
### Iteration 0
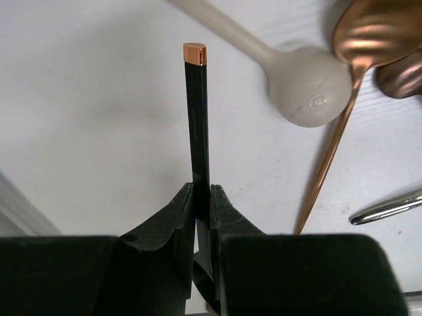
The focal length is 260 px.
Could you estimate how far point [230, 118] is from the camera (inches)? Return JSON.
{"answer_in": 7.3}

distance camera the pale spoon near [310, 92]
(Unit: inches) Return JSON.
{"answer_in": 5.8}

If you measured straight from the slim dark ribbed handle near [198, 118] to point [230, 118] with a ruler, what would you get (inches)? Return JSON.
{"answer_in": 3.2}

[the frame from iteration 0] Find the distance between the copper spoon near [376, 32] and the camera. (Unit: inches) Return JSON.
{"answer_in": 5.3}

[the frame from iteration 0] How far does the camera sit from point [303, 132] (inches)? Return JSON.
{"answer_in": 7.4}


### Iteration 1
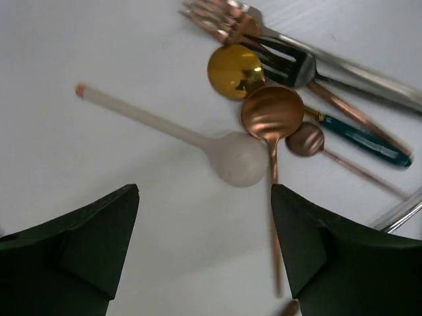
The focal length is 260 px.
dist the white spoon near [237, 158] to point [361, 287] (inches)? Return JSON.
{"answer_in": 6.2}

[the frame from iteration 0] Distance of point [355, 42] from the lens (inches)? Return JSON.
{"answer_in": 5.4}

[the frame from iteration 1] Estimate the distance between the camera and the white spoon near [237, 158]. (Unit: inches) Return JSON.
{"answer_in": 8.5}

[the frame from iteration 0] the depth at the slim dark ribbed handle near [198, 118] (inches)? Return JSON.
{"answer_in": 4.2}

